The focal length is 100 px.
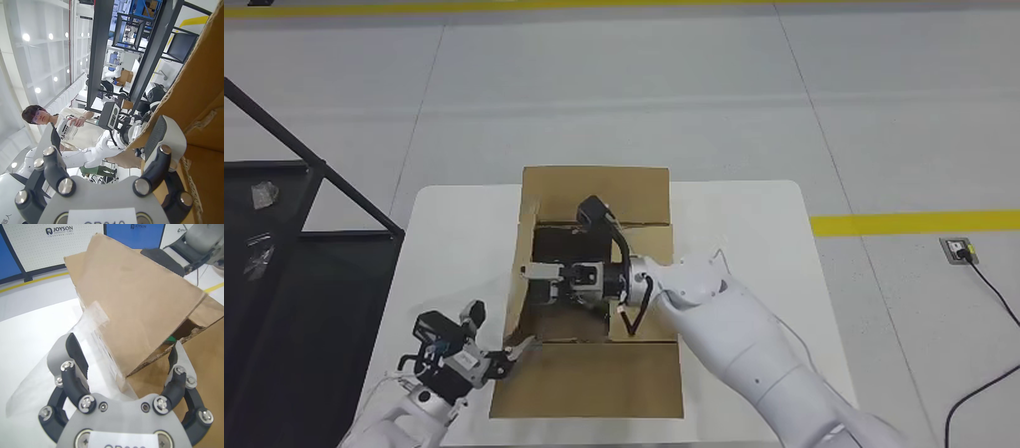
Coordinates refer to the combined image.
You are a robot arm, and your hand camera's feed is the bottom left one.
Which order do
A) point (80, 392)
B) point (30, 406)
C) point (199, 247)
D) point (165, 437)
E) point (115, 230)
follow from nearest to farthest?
point (165, 437) → point (80, 392) → point (199, 247) → point (30, 406) → point (115, 230)

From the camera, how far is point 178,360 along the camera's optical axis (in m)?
0.087

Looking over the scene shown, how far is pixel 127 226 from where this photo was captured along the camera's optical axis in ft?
5.672

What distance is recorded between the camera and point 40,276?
1.840 m

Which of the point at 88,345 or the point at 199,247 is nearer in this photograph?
the point at 199,247

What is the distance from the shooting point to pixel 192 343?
0.155 meters

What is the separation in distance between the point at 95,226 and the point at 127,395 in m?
2.400

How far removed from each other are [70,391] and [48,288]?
2.007 metres

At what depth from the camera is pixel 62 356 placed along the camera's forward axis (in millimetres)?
90

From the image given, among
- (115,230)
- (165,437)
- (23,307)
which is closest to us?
(165,437)

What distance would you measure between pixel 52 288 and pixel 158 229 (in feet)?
8.154

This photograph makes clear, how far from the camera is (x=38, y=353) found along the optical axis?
34.0 centimetres

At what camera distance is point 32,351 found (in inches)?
13.59

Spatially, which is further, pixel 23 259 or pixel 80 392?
pixel 23 259

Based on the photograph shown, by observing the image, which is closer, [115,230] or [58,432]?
[58,432]

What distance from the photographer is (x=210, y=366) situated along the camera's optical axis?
0.420ft

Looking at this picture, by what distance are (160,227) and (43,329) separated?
3057mm

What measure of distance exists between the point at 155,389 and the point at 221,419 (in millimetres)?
81

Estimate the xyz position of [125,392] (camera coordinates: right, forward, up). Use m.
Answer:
(0.034, 0.251, -0.143)

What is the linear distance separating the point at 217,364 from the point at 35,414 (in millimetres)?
388

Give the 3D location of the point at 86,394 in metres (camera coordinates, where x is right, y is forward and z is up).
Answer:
(-0.018, 0.072, -0.041)

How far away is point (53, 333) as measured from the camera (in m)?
0.380

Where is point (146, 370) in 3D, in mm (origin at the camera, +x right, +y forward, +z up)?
(47, 133, -48)
